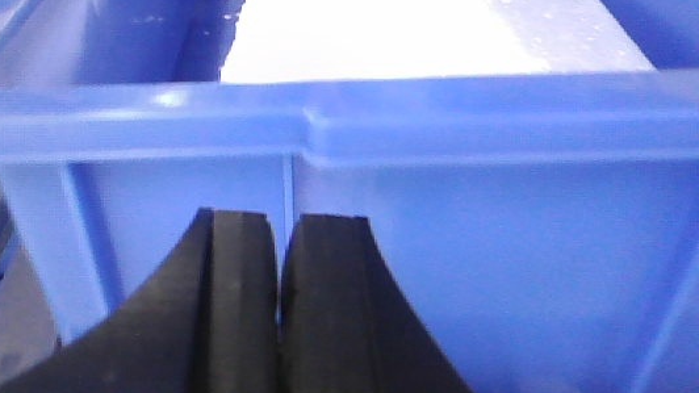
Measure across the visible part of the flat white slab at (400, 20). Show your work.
Actual size ≈ 23.5 cm
Opposite edges: (235, 26), (610, 13)
Apparent size = √((610 − 235)² + (26 − 13)²) = 375 px
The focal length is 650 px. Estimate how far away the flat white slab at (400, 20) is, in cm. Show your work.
Distance from the camera = focal length × actual size ÷ apparent size = 650 × 23.5 ÷ 375 = 40.7 cm
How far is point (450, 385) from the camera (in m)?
0.07
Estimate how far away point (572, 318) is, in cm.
23.8
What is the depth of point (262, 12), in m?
0.44
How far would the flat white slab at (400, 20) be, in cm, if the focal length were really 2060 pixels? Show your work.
Distance from the camera = focal length × actual size ÷ apparent size = 2060 × 23.5 ÷ 375 = 129.1 cm
